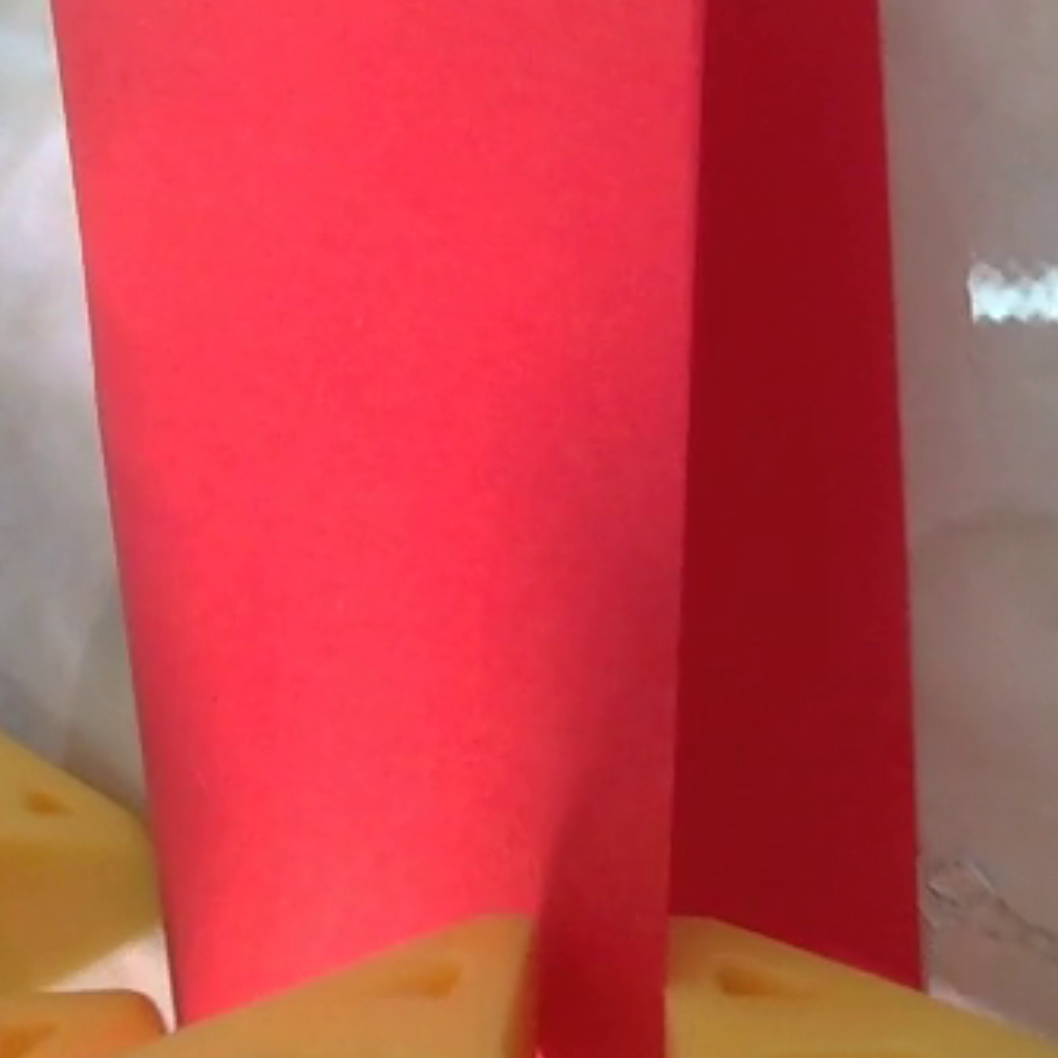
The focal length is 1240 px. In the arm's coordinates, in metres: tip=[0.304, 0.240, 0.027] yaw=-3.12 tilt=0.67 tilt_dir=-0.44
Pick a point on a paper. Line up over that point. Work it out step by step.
Paper: pixel (398, 429)
Going straight down, the gripper lands at: (635, 941)
Gap right in the image ~ -0.029 m
Gap up in the image ~ 0.039 m
Image right, in the arm's axes = (cos(yaw), sin(yaw)) = (cos(-3.12), sin(-3.12)) = (-1.000, -0.022)
Image up, in the arm's axes = (-sin(yaw), cos(yaw)) = (0.022, -1.000)
Move = gap right * image right + gap up * image up = -0.029 * (-1.000, -0.022) + 0.039 * (0.022, -1.000) = (0.030, -0.038) m
New position = tip + move = (0.304, 0.240) + (0.030, -0.038) = (0.334, 0.202) m
Distance to move = sqrt(0.030**2 + (-0.038)**2) = 0.048 m
Lined up before moving (within 0.02 m)? 0.048 >= 0.02, so no
